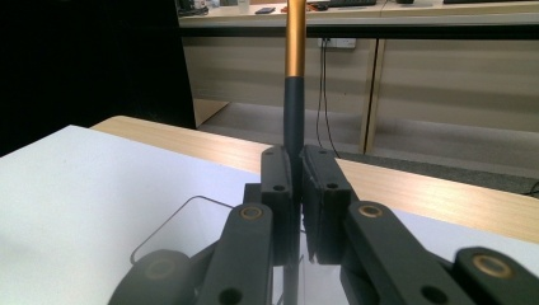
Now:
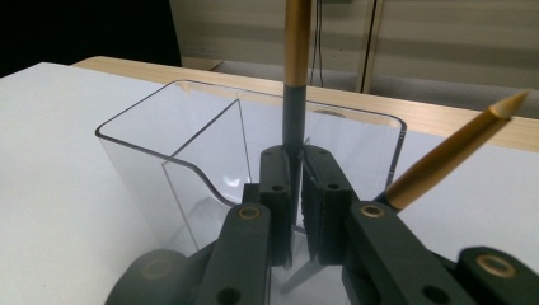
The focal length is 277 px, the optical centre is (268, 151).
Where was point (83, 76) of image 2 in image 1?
[104, 142]
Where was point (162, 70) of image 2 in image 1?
[175, 133]
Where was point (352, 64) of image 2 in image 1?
[357, 107]
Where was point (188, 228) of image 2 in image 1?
out of view
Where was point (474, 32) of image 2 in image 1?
[473, 78]
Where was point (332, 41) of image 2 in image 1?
[336, 86]
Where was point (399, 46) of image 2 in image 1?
[402, 91]
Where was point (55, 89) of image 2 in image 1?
[79, 156]
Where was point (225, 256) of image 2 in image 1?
on the gripper
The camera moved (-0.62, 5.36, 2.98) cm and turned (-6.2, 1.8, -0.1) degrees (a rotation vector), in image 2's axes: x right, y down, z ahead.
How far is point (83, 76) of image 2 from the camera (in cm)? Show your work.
Match in image 1: (104, 142)
Lens distortion: small
With the camera's turn undone = (104, 142) rotated by (6.2, -1.8, 0.1) degrees = (90, 111)
Disparity in y = 111 − 76 = 35 px
Pixels from centre = 111 − 151 = -40 px
Depth = (focal length × move down − pixels from centre × move ahead) / disparity = (277 × 5.36 − (-40) × 2.98) / 35 = (1484.72 − (-119.2)) / 35 = 1603.92 / 35 = 45.8 cm
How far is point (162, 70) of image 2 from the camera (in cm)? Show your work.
Match in image 1: (175, 133)
Lens distortion: small
With the camera's turn undone = (175, 133) rotated by (6.2, -1.8, 0.1) degrees = (164, 102)
Disparity in y = 102 − 70 = 32 px
Pixels from centre = 102 − 151 = -49 px
Depth = (focal length × move down − pixels from centre × move ahead) / disparity = (277 × 5.36 − (-49) × 2.98) / 32 = (1484.72 − (-146.02)) / 32 = 1630.74 / 32 = 51.0 cm
